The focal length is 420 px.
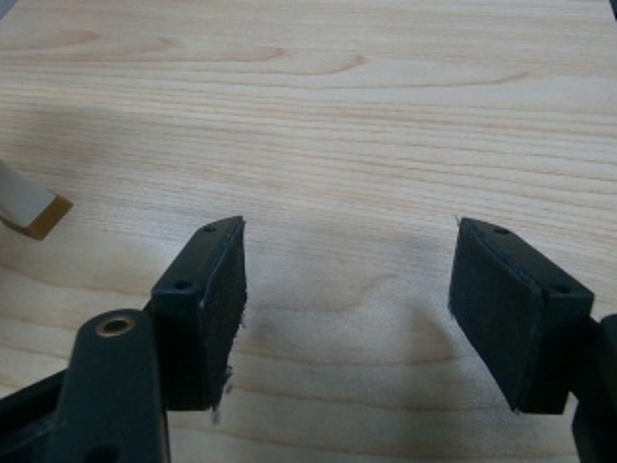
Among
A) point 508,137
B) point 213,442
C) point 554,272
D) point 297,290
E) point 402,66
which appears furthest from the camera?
point 402,66

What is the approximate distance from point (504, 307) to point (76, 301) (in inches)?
4.35

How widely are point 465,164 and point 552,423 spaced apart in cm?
8.1

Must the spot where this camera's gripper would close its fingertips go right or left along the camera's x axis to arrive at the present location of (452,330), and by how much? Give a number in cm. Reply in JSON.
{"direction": "right", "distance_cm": 3.0}

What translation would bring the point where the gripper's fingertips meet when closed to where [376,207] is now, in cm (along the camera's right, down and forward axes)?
(1.3, -1.4, 2.2)

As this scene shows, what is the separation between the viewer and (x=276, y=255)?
12.6 cm

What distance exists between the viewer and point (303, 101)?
16.0cm

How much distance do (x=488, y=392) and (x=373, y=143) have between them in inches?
3.41

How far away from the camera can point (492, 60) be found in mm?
171

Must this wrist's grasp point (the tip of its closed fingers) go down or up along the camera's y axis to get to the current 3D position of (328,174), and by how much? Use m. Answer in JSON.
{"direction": "up", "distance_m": 0.026}

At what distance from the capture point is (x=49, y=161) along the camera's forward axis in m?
0.146

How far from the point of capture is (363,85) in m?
0.164

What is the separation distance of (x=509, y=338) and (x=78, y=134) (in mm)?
154

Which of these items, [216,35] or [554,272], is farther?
[216,35]

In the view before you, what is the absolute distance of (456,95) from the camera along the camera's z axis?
0.526ft

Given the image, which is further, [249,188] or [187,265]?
[249,188]

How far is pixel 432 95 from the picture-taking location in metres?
0.161

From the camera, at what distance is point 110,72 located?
17.0 centimetres

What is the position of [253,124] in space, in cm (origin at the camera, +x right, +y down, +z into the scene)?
(-2.0, -3.9, 15.4)

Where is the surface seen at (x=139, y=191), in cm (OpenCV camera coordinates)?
(-5.6, -1.3, 13.9)

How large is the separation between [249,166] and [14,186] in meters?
0.069

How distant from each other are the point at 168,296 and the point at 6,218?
3.57 inches

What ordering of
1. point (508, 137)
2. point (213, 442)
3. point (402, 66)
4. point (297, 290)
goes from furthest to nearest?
point (402, 66) > point (508, 137) > point (297, 290) > point (213, 442)

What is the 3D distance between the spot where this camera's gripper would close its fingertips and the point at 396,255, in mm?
22

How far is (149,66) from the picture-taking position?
0.564ft

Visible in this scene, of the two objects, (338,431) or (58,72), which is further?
(58,72)

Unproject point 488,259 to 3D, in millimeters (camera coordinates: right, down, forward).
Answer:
(35, 5, 81)
